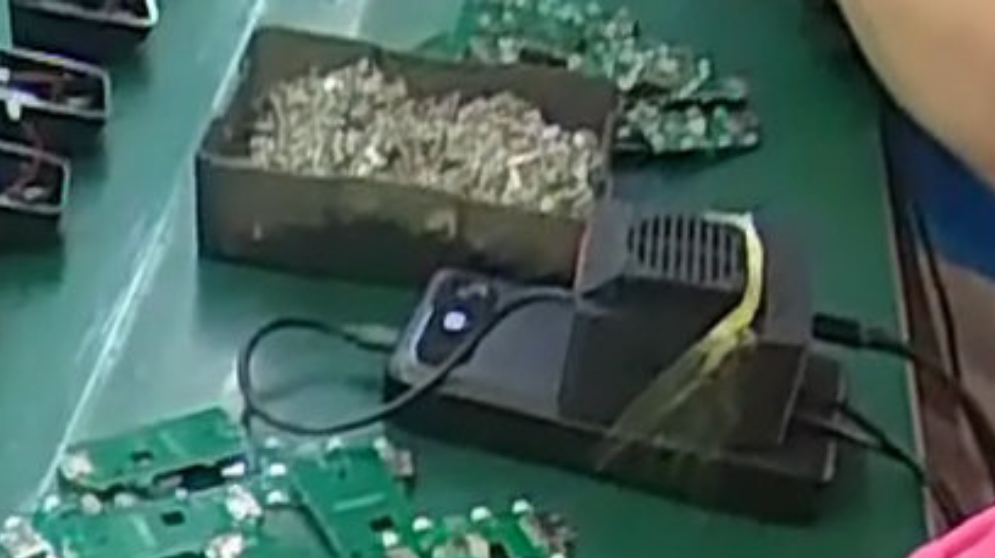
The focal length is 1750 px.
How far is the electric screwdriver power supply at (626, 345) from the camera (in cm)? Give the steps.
Endpoints: (417, 305), (814, 356)
True span ≈ 13.8 cm
Apparent span = √((814 - 417)² + (356 - 305)²) = 400 px
Depth = focal length · true span / apparent span = 1750 · 13.8 / 400 = 60.4 cm
